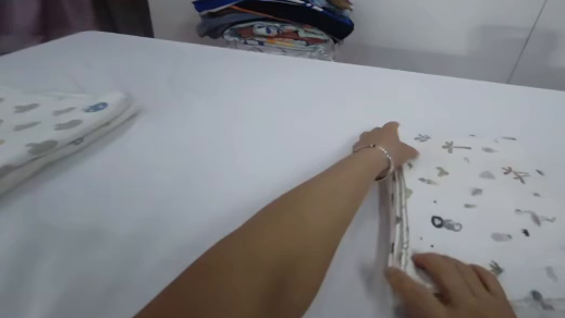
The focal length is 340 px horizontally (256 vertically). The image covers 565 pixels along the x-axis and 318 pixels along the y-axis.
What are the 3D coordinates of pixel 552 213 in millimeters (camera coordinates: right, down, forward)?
(329, 102, 394)

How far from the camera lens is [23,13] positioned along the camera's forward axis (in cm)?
133.6

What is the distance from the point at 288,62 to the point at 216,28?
1.263 feet

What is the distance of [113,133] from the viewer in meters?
0.61

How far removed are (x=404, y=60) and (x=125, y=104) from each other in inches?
44.98

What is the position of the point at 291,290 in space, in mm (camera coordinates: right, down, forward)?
(11, 106, 269)

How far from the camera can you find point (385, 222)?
438mm

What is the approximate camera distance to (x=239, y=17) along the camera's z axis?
37.51 inches

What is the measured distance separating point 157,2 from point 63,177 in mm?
1063

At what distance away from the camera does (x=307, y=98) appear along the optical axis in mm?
645

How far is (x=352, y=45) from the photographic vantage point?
4.243ft

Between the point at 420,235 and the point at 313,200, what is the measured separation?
0.523 feet

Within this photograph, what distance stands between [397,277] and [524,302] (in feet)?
0.40

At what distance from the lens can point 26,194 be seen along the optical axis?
0.53 m

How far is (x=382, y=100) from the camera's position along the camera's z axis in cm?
62.6

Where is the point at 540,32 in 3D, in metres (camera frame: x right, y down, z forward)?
(1.062, -0.658, 1.092)

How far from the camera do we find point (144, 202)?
488 millimetres

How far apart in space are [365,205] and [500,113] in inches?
14.84
